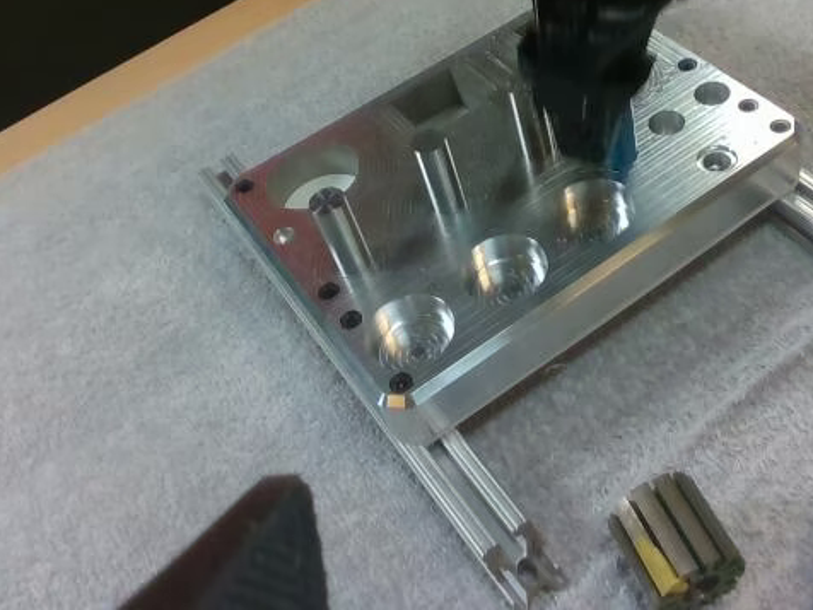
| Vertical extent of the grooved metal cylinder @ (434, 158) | 9 cm |
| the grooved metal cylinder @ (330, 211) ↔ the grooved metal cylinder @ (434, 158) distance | 5 cm |
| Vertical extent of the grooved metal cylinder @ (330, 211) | 9 cm |
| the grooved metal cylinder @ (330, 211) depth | 45 cm |
